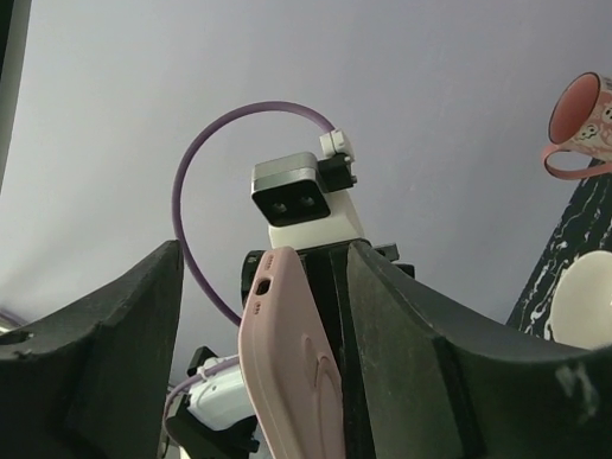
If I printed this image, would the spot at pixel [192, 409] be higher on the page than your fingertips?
no

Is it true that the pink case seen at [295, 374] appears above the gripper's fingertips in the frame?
no

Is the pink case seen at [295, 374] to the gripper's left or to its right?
right

